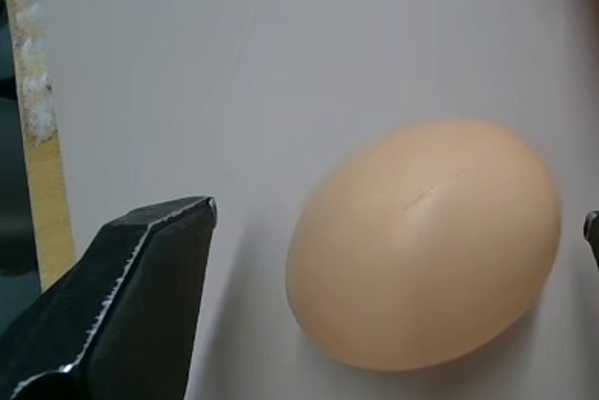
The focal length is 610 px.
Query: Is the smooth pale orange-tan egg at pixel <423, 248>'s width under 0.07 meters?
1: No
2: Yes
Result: 2
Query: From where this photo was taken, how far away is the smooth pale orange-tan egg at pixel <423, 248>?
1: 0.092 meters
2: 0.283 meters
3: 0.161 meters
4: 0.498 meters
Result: 1
